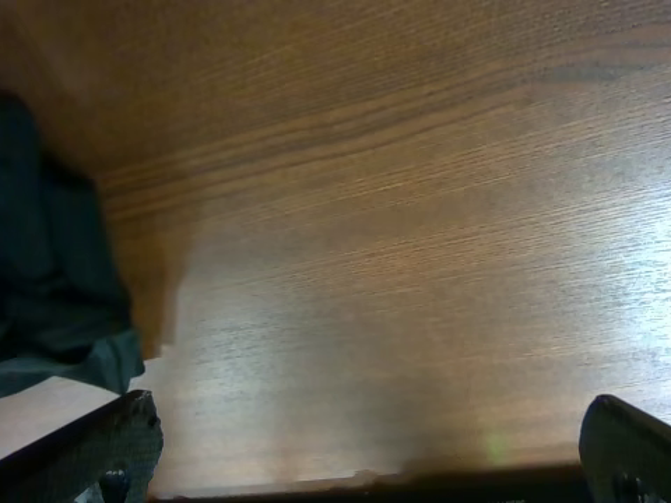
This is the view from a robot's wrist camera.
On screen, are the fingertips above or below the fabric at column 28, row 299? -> below
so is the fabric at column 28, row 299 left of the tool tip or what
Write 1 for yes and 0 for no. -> 1
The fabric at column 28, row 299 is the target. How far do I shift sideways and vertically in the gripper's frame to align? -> 24.2 centimeters left, then 9.2 centimeters down
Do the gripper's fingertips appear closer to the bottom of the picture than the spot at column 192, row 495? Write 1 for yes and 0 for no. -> 0
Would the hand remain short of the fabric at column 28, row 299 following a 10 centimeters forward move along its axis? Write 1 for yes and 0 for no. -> 1
